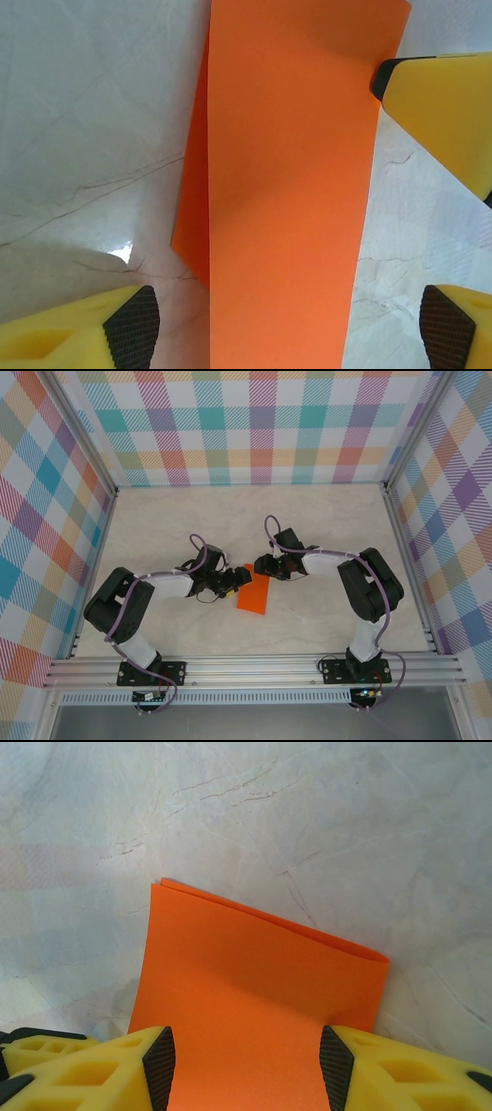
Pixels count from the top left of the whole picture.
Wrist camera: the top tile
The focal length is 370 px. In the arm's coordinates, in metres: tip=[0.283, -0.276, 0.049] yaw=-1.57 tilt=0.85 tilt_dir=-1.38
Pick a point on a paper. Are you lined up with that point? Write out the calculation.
Paper: at (290, 333)
Going straight down, the gripper lands at: (214, 262)
Offset right in the picture ≈ 0.034 m
Offset up in the picture ≈ -0.049 m
Picture right, in the arm's axes = (cos(yaw), sin(yaw)) = (cos(-1.57), sin(-1.57)) = (0.001, -1.000)
Picture up, in the arm's axes = (-sin(yaw), cos(yaw)) = (1.000, 0.001)
Move = offset right · picture right + offset up · picture up = 0.034 · (0.001, -1.000) + (-0.049) · (1.000, 0.001) = (-0.049, -0.034) m
New position = tip + move = (0.283, -0.276) + (-0.049, -0.034) = (0.234, -0.310) m
Distance to move = √((-0.049)² + (-0.034)²) = 0.060 m
Lined up (within 0.02 m)? 0.060 ≥ 0.02, so no
